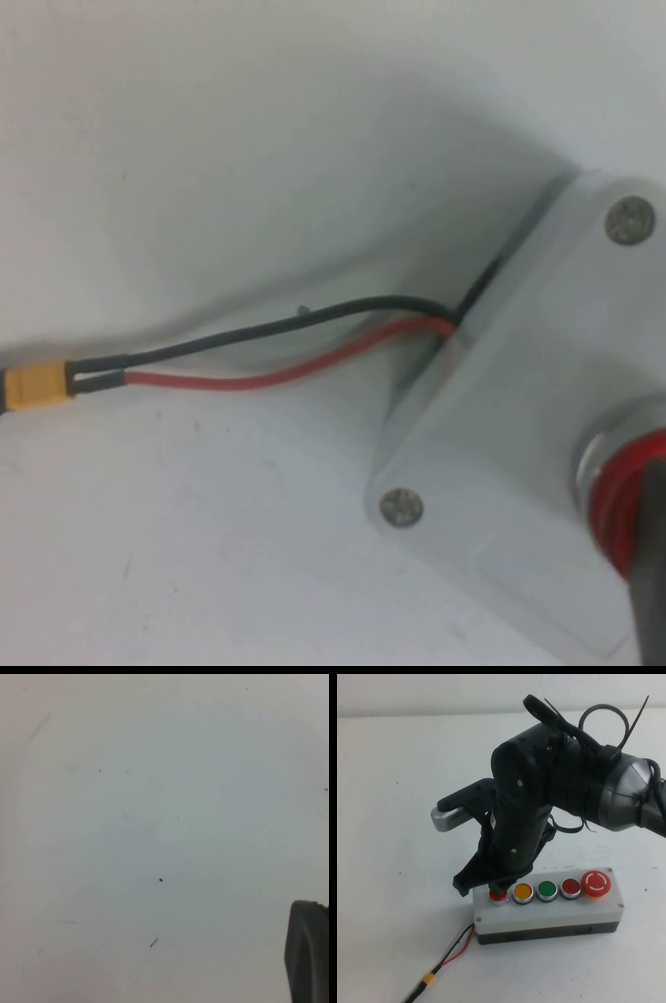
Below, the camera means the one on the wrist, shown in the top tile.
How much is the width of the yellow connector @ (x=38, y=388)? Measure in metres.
Close to 0.010 m.
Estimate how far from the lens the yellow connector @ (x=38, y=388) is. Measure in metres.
I'd say 0.218 m.
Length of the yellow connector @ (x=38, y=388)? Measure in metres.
around 0.016 m
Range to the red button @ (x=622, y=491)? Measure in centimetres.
Its depth is about 12.6 cm.
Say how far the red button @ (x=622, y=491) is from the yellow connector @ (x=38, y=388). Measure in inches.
Around 5.8 in, point to point.
